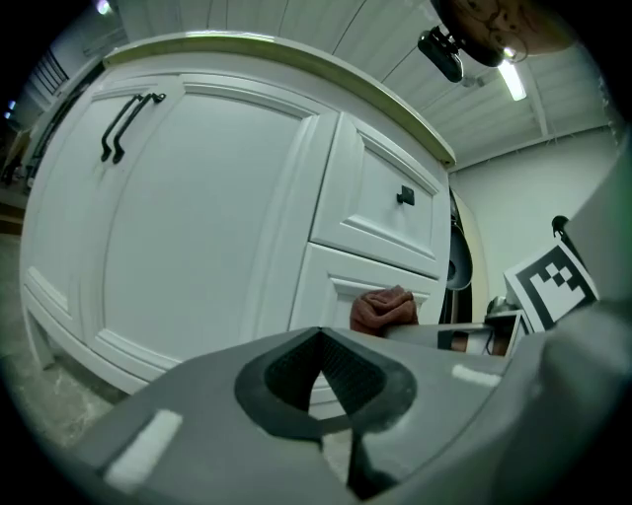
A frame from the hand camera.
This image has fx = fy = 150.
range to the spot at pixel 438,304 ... 26.8 centimeters
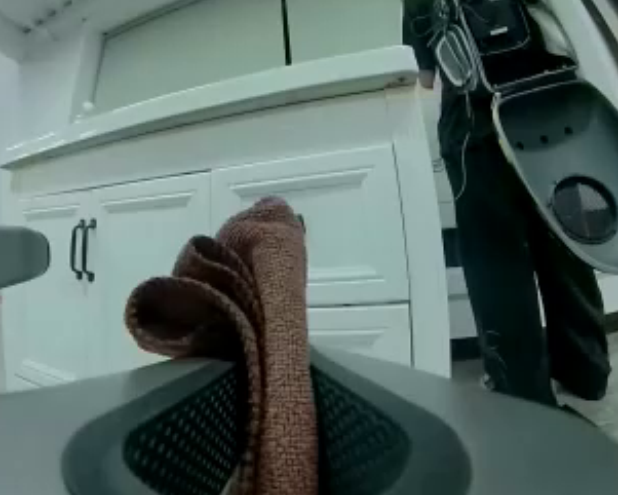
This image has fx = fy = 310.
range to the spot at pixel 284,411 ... 8.9 centimeters
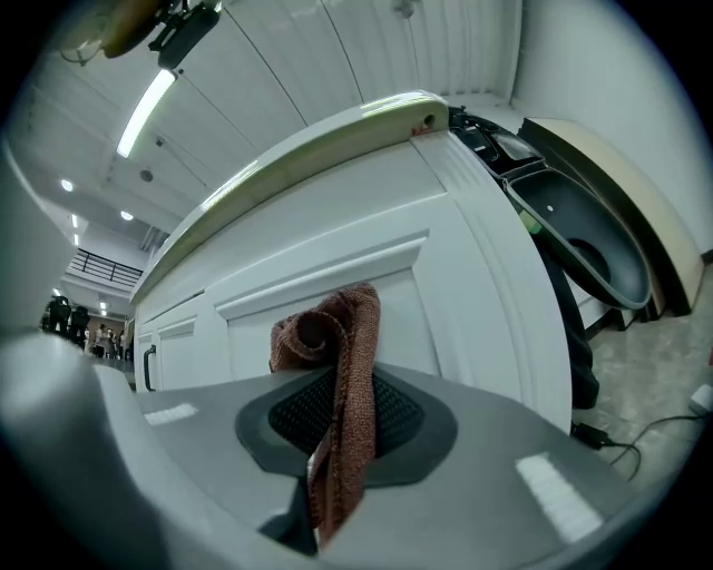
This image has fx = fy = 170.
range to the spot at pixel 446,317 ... 10.1 centimeters
